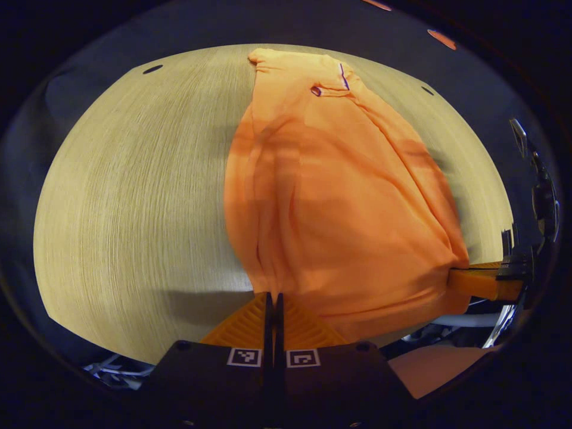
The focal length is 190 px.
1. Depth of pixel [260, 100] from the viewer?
The distance from the camera to pixel [260, 100] is 20.2 cm.
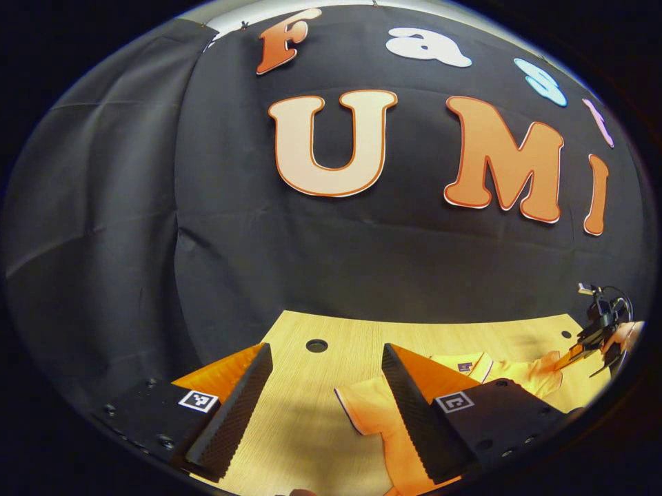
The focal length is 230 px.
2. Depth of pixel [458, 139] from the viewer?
The distance from the camera to pixel [458, 139] is 38.0 cm.
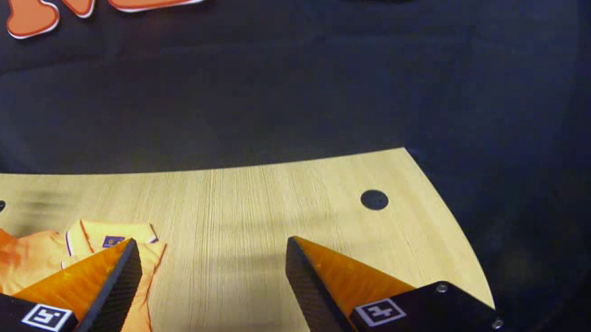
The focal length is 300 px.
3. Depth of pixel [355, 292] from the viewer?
The distance from the camera to pixel [355, 292] is 10.5 cm.
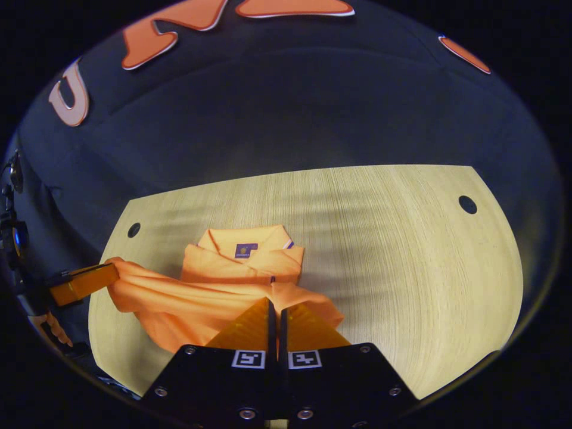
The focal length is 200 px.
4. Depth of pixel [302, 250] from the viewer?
The distance from the camera to pixel [302, 250] is 31.1 cm.
